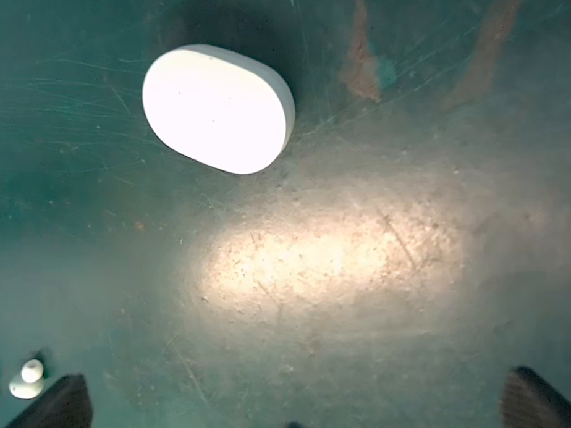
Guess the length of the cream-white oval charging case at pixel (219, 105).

about 2.4 inches

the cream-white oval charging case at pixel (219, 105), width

about 1.7 inches

